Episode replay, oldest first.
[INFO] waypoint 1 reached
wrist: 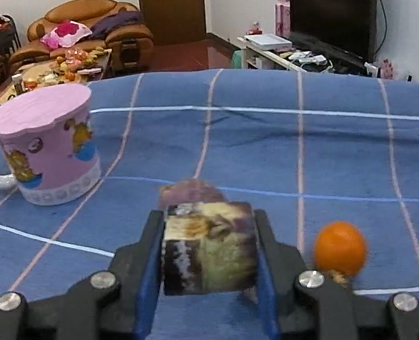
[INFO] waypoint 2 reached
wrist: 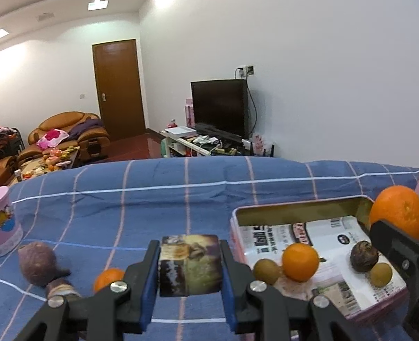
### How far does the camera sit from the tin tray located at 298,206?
9 inches

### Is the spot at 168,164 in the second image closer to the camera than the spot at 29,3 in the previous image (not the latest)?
Yes

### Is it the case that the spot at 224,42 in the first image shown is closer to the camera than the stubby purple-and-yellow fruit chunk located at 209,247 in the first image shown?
No

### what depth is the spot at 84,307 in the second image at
2 inches

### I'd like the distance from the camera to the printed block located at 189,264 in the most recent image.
3 inches

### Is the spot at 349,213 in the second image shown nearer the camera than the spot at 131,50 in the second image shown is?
Yes

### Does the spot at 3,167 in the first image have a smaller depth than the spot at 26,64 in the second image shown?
Yes

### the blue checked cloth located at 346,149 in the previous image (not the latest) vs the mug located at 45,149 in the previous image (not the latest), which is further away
The blue checked cloth

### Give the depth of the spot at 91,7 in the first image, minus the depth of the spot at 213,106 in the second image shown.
55 inches

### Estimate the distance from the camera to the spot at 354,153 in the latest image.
38 inches

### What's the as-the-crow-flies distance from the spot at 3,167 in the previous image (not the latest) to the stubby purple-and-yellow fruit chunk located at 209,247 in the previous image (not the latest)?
12 inches

